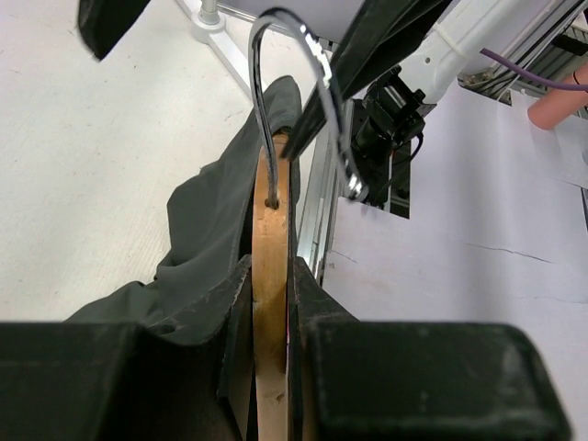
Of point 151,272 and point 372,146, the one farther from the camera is point 372,146.
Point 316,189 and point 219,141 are 6.3 in apart.
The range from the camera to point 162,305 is 16.1 in.
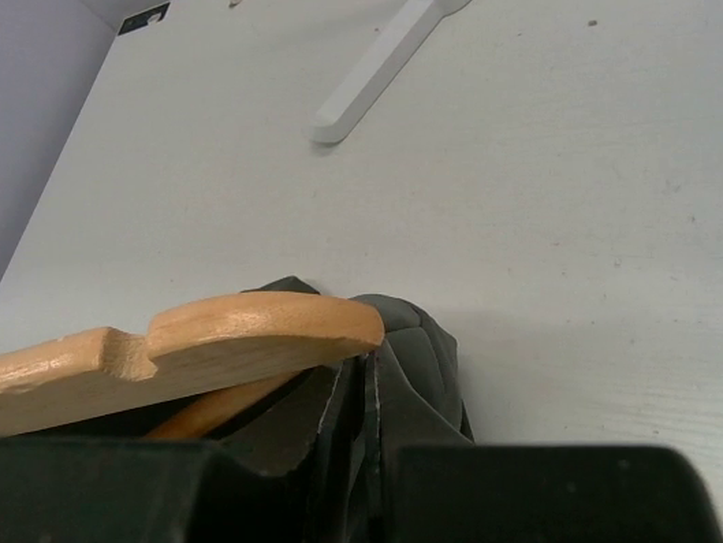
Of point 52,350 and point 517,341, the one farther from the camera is point 517,341.
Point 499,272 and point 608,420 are 4.5 in apart.
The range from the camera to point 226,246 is 19.8 in.
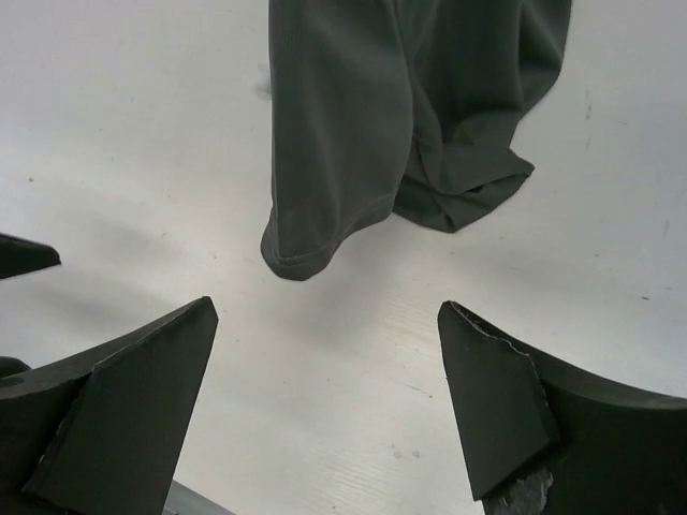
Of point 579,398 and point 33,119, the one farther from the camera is point 33,119.
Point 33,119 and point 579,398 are 26.0 in apart.
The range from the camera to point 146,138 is 19.2 in.
